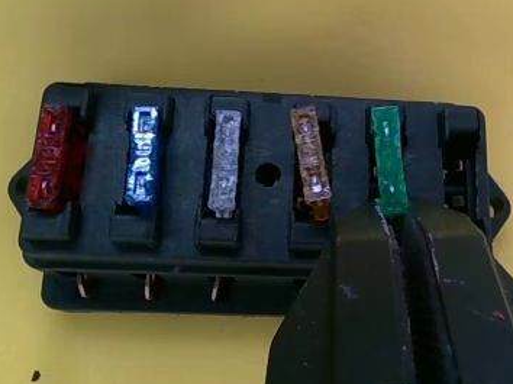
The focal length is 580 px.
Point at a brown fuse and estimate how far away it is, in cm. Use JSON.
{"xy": [305, 120], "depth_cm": 11.2}
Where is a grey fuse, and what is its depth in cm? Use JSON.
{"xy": [223, 177], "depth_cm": 10.9}
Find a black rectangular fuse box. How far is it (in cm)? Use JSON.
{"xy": [107, 257], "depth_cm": 10.8}
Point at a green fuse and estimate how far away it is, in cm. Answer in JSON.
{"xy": [386, 116], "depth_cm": 11.2}
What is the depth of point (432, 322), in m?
0.067
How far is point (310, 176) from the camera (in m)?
0.108
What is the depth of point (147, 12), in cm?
14.6
